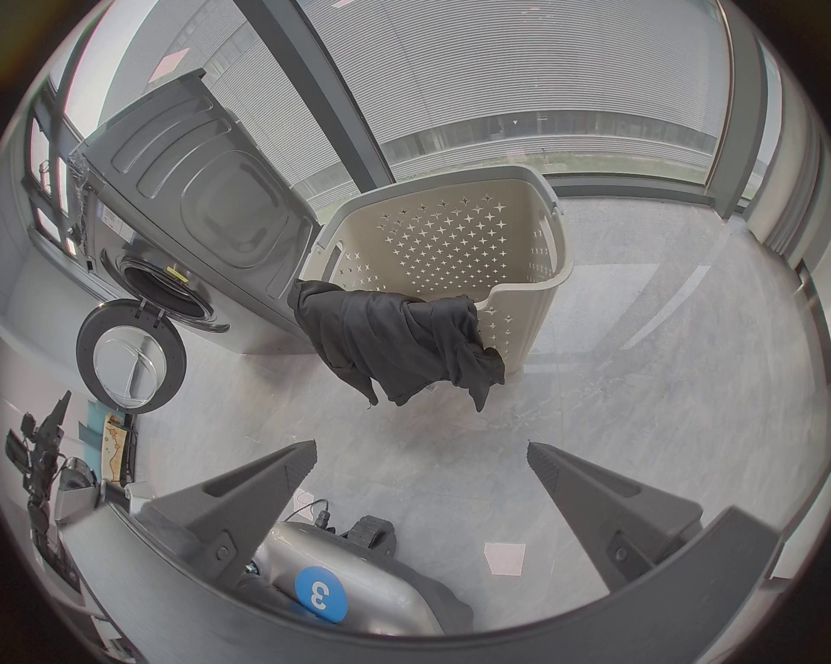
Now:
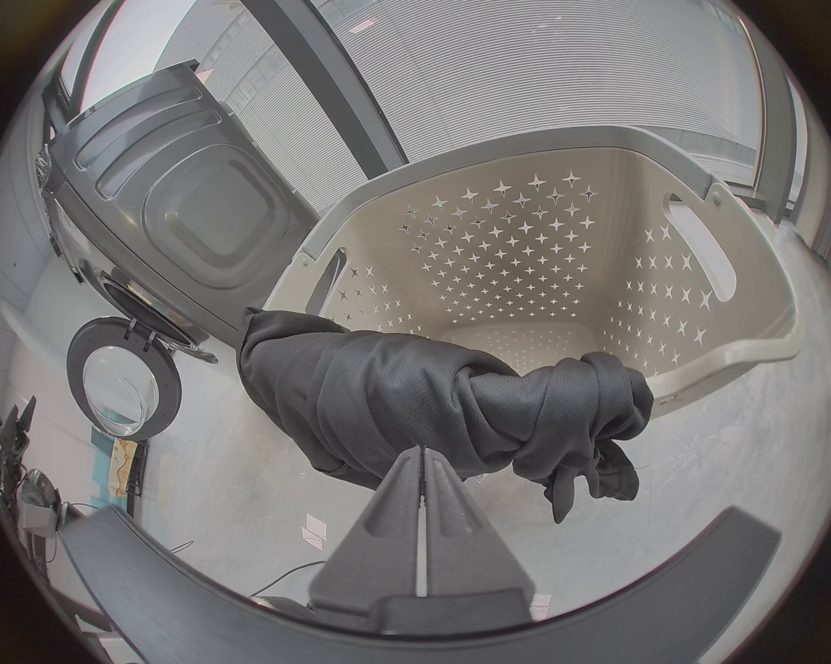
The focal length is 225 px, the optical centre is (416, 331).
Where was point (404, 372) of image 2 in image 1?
[382, 302]
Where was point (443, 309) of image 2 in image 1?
[409, 281]
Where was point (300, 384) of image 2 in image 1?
[335, 312]
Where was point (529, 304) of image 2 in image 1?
[471, 278]
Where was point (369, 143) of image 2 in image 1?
[352, 147]
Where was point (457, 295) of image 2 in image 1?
[418, 271]
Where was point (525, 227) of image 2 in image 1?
[460, 227]
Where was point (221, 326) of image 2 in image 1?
[245, 296]
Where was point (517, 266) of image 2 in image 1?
[458, 251]
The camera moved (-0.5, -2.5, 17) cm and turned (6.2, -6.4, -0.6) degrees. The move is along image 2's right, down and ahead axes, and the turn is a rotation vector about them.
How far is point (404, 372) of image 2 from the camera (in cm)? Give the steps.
Match in image 1: (382, 302)
Lens distortion: small
Without the rotation = (382, 302) rotated by (-6.2, 6.4, 0.6) degrees = (408, 326)
Disparity in y = 326 - 372 = -46 px
Pixels from centre = 326 - 331 = -5 px
Depth = (focal length * move down - pixels from centre * move ahead) / disparity = (225 * (-2.5) - (-5) * 17) / (-46) = (-562.5 - (-85)) / (-46) = -477.5 / (-46) = 10.4 cm
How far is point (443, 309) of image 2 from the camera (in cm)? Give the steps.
Match in image 1: (409, 281)
Lens distortion: small
Without the rotation = (409, 281) rotated by (-6.2, 6.4, 0.6) degrees = (434, 306)
Disparity in x = 434 - 443 = -9 px, too small to triangulate
Depth by eye: about 45.4 cm
